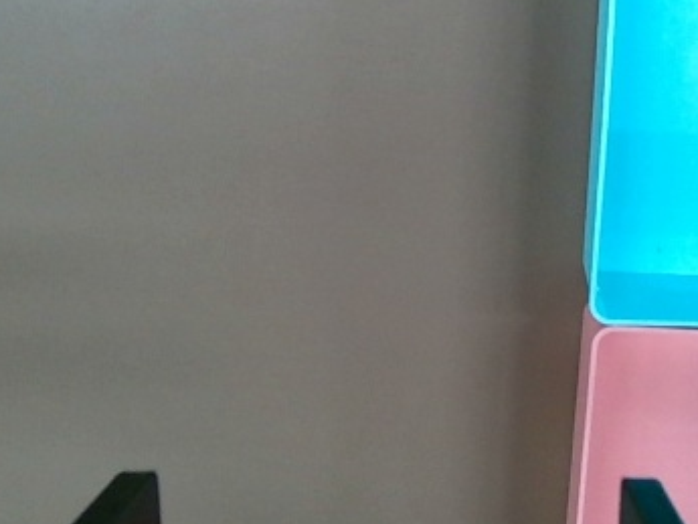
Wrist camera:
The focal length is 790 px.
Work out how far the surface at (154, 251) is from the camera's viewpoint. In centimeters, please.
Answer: 65.3
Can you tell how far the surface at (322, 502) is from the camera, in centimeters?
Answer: 68.6
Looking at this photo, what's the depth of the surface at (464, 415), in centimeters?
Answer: 64.7
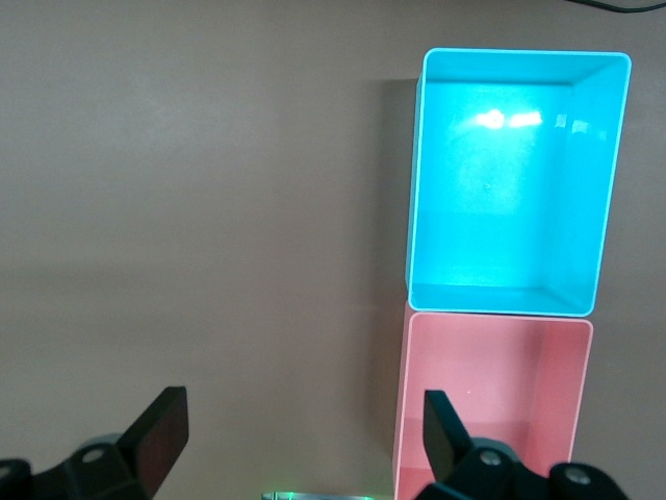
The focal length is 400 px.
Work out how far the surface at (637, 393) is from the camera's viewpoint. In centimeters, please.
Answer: 63.8
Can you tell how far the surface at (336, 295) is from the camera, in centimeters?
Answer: 62.6
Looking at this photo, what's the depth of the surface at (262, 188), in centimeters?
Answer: 60.0
